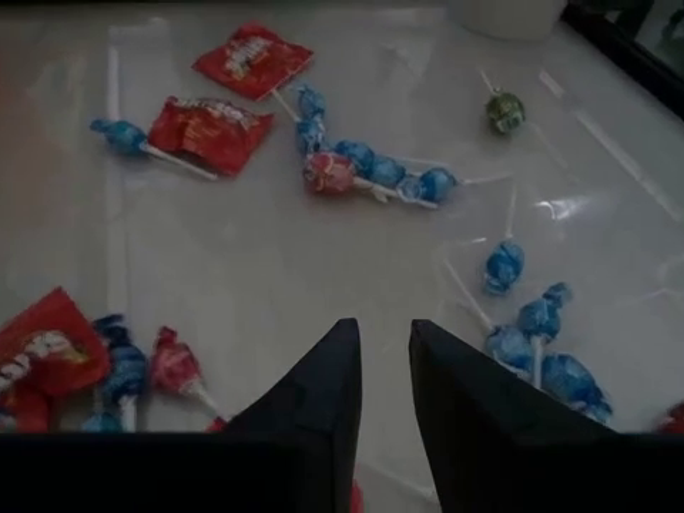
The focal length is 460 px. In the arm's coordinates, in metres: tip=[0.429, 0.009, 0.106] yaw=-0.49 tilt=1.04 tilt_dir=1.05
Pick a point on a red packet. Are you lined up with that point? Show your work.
Red packet: at (42, 358)
Spot straight below the gripper: (354, 470)
Offset right in the picture ≈ -0.129 m
Offset up in the picture ≈ 0.032 m
Picture right, in the arm's axes = (cos(yaw), sin(yaw)) = (cos(-0.49), sin(-0.49)) = (0.882, -0.471)
Picture up, in the arm's axes = (-sin(yaw), cos(yaw)) = (0.471, 0.882)
Move = offset right × picture right + offset up × picture up = -0.129 × (0.882, -0.471) + 0.032 × (0.471, 0.882) = (-0.099, 0.089) m
Goal = tip + move = (0.429, 0.009) + (-0.099, 0.089) = (0.330, 0.098) m
Length of the move = √((-0.099)² + 0.089²) = 0.133 m
Lined up (within 0.02 m)? 0.133 ≥ 0.02, so no
